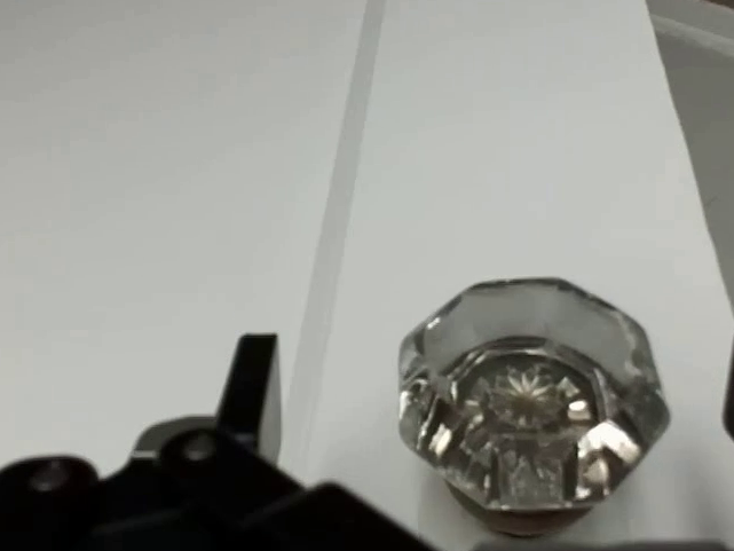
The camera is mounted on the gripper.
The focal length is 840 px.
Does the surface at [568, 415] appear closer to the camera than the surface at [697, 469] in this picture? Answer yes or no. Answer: Yes.
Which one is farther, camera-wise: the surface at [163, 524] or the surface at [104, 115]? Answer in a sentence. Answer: It would be the surface at [104, 115].
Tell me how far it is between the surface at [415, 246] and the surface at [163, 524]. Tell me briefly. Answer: Around 182 mm.
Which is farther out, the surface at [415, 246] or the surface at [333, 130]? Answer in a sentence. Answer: The surface at [333, 130] is the farther one.
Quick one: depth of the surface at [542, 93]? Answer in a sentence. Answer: The camera is 337 mm from the surface at [542, 93].
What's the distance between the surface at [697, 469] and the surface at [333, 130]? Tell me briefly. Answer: Estimated: 191 mm.
